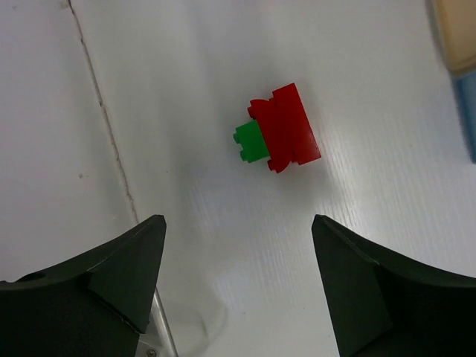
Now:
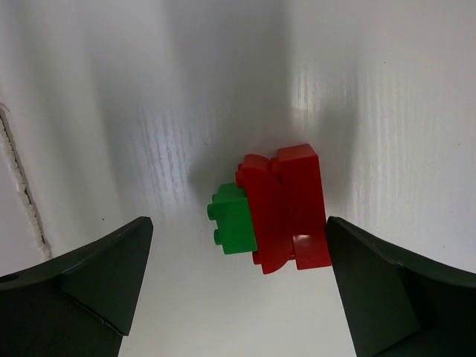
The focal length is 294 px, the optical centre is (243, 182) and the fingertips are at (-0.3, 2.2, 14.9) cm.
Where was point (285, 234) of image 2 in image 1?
[287, 143]
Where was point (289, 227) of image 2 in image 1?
[288, 136]
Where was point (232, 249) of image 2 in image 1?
[253, 158]
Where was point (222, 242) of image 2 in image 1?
[246, 158]
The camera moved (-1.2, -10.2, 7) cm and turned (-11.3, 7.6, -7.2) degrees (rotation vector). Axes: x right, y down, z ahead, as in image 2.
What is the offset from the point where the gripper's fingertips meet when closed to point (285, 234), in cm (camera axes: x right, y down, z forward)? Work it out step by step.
Same point in image 1: (287, 143)
Lens distortion: small
Corrected for the turn = (287, 143) rotated by (11.3, -7.6, 7.2) degrees = (257, 86)
Parallax in y = 86 - 234 = -148 px
Pixels from centre = 86 - 182 = -96 px
Depth = (focal length × move down - pixels from centre × move ahead) / parallax = (294 × (-10.2) - (-96) × 7) / (-148) = (-2998.8 - (-672)) / (-148) = -2326.8 / (-148) = 15.7 cm
Right of the camera = (x - centre x) × depth / focal length = (285 - 243) × 15.7 / 294 = 2.2 cm
Down from the camera = (y - centre y) × depth / focal length = (234 - 182) × 15.7 / 294 = 2.8 cm
From the fingertips = (right, down, depth) - fingertips = (2.2, 2.8, 15.7) - (-0.3, 2.2, 14.9) = (2.5, 0.6, 0.8) cm
Between the fingers? maybe
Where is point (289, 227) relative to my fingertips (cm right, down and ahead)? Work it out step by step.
Same point in image 1: (288, 136)
Lens distortion: small
Corrected for the turn = (288, 136) rotated by (11.3, -7.6, 7.2) degrees = (259, 79)
Parallax in y = 79 - 227 = -148 px
Pixels from centre = 79 - 182 = -103 px
Depth = (focal length × move down - pixels from centre × move ahead) / parallax = (294 × (-10.2) - (-103) × 7) / (-148) = (-2998.8 - (-721)) / (-148) = -2277.8 / (-148) = 15.4 cm
Right of the camera = (x - centre x) × depth / focal length = (289 - 243) × 15.4 / 294 = 2.4 cm
Down from the camera = (y - centre y) × depth / focal length = (227 - 182) × 15.4 / 294 = 2.4 cm
From the fingertips = (right, down, depth) - fingertips = (2.4, 2.4, 15.4) - (-0.3, 2.2, 14.9) = (2.7, 0.2, 0.5) cm
Between the fingers? maybe
